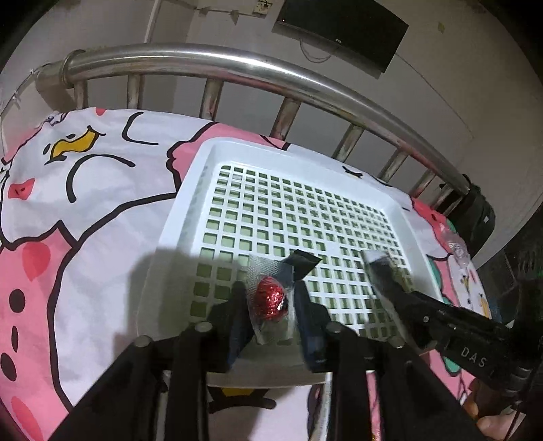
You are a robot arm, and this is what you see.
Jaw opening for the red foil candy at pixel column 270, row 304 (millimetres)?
19 millimetres.

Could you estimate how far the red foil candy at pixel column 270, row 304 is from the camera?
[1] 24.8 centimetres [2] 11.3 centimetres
2

